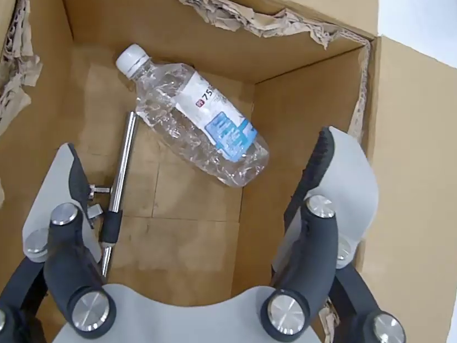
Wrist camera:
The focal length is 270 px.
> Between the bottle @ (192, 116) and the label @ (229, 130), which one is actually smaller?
The label.
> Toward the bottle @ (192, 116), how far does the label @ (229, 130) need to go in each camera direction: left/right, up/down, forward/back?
3.5 centimetres to the left, then 1.3 centimetres up, then 0.5 centimetres back.
